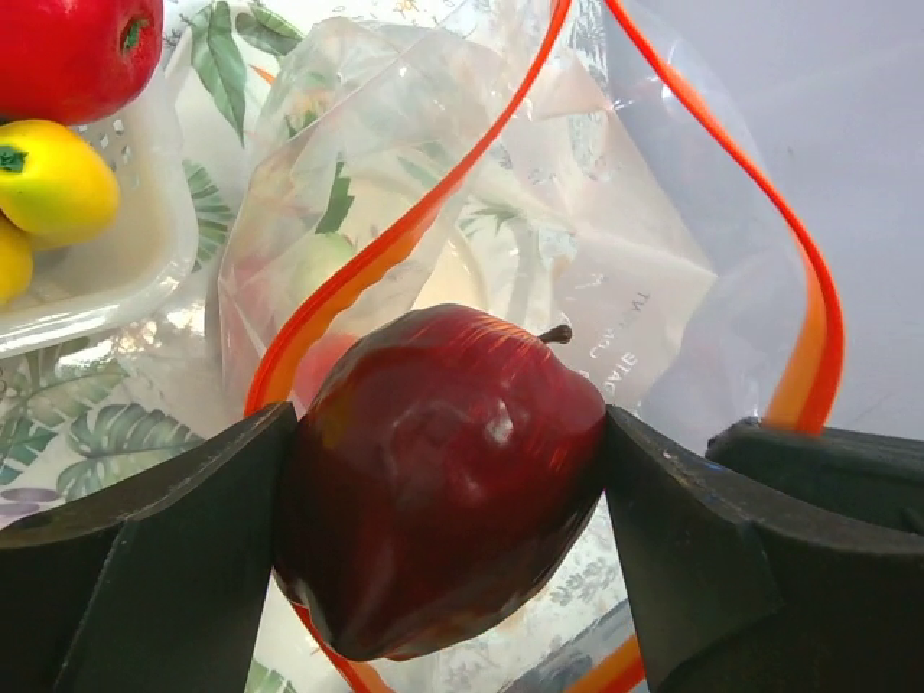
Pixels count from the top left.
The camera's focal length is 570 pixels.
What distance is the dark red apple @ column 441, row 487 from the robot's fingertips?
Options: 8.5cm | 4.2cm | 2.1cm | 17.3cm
4.2cm
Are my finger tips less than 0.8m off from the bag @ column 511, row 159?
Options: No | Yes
Yes
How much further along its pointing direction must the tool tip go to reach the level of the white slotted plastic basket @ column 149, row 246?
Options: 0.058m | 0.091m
0.091m
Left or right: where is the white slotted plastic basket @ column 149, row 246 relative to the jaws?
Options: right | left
left
